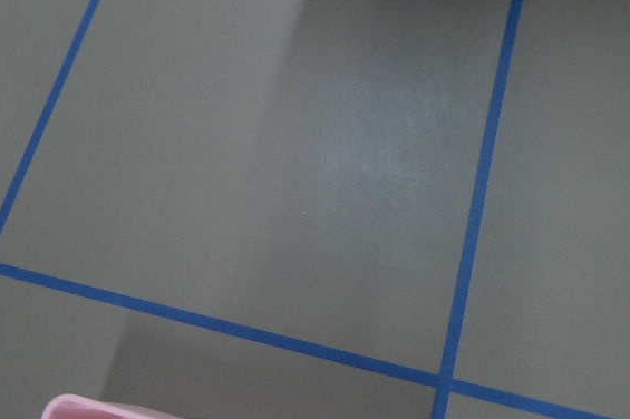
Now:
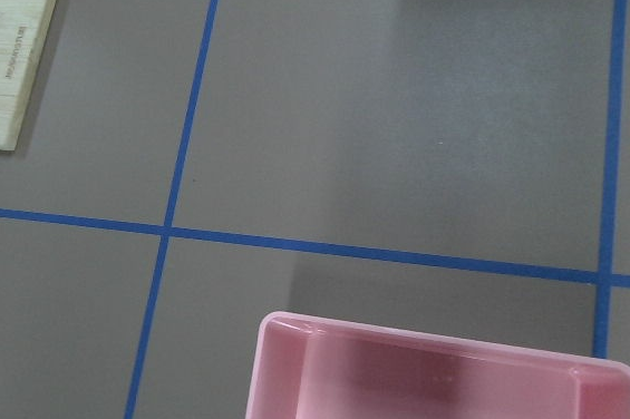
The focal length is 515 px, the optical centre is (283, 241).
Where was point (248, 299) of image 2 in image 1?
[64, 358]
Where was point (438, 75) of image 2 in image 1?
[312, 140]
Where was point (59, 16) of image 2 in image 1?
out of view
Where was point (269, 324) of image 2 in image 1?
[56, 408]
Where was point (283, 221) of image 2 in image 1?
[121, 272]
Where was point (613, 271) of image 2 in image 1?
[454, 376]
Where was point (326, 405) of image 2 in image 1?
out of view
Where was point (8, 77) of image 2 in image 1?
out of view
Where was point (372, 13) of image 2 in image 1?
[256, 62]
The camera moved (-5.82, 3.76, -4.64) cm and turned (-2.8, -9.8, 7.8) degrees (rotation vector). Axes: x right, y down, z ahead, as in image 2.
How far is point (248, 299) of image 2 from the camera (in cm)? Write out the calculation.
Match in image 1: (64, 358)
Lens distortion: small
With the camera's turn undone = (64, 358) rotated by (2.8, 9.8, -7.8) degrees = (178, 347)
Shift in x = 178 − 248 = -70 px
Pixels from centre = 178 − 283 = -105 px
Depth = (focal length × move right − pixels from centre × move ahead) / shift = (515 × (-5.82) − (-105) × (-4.64)) / (-70) = (-2997.3 − 487.2) / (-70) = -3484.5 / (-70) = 49.8 cm
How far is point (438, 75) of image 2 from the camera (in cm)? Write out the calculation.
Match in image 1: (312, 140)
Lens distortion: small
With the camera's turn undone = (312, 140) rotated by (2.8, 9.8, -7.8) degrees = (386, 102)
Shift in x = 386 − 438 = -52 px
Pixels from centre = 386 − 283 = 103 px
Depth = (focal length × move right − pixels from centre × move ahead) / shift = (515 × (-5.82) − 103 × (-4.64)) / (-52) = (-2997.3 − (-477.92)) / (-52) = -2519.38 / (-52) = 48.4 cm
